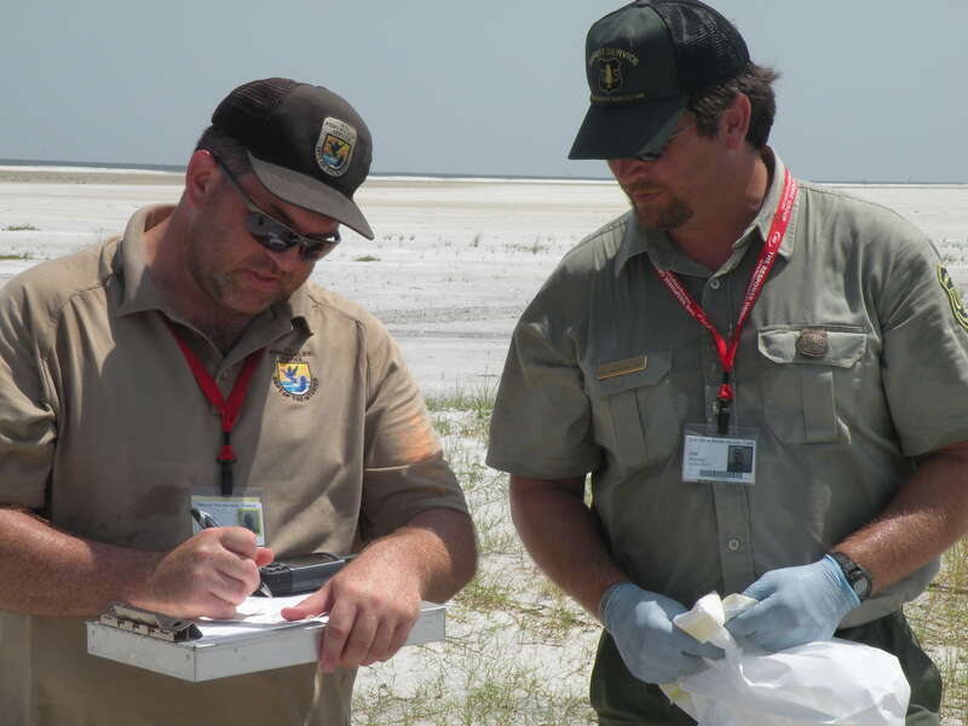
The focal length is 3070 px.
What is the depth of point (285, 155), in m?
3.540
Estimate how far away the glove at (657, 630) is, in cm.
355.0
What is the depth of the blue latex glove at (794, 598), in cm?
355.0
